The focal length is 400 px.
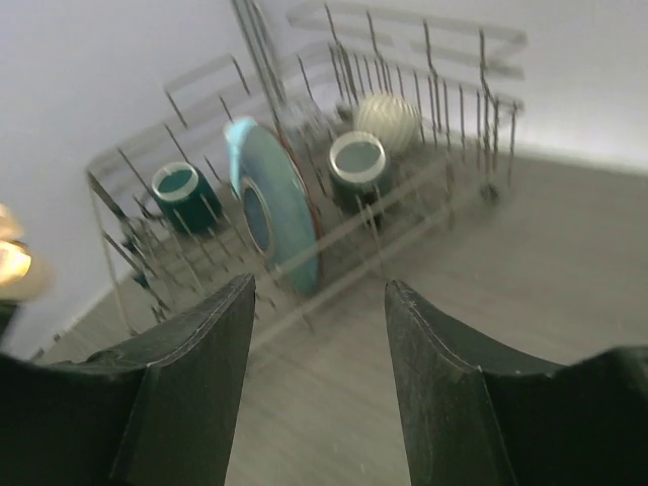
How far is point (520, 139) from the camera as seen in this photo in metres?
0.663

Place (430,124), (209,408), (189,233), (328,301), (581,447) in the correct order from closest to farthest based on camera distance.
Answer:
(581,447) → (209,408) → (328,301) → (189,233) → (430,124)

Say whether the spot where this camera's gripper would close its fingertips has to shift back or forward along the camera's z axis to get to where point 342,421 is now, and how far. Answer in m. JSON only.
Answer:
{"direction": "forward", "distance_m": 0.275}

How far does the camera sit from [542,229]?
1.739 ft

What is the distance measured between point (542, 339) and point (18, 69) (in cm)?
75.2

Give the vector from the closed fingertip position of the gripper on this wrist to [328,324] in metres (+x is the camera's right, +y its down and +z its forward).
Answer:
(0.007, 0.088, 0.362)

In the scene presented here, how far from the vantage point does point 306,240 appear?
0.392 metres

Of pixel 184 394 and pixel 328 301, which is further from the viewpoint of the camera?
pixel 328 301

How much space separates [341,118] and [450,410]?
784 mm

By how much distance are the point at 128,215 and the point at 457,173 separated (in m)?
0.564

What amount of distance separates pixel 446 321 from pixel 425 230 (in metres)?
0.491

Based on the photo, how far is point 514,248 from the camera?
0.519 meters

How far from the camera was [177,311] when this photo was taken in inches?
22.68

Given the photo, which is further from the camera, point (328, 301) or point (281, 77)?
point (281, 77)

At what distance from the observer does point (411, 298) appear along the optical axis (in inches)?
4.70

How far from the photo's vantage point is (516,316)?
1.497 feet

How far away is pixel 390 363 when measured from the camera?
1.494 feet

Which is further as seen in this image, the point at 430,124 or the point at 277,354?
the point at 430,124

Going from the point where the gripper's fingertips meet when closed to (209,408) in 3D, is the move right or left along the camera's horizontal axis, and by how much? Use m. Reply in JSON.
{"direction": "left", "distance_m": 0.025}

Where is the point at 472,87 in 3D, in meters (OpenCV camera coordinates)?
(0.241, -0.255, 0.647)

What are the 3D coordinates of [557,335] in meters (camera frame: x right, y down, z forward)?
(0.254, 0.102, 0.430)

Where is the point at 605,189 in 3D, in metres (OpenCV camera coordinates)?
(0.392, -0.074, 0.549)

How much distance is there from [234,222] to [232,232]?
0.069 feet

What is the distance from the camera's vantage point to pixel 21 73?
0.543 meters

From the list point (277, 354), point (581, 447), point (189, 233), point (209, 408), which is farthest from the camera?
point (189, 233)

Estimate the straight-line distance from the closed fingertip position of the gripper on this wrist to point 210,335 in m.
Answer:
0.060

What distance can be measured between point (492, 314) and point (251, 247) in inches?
13.90
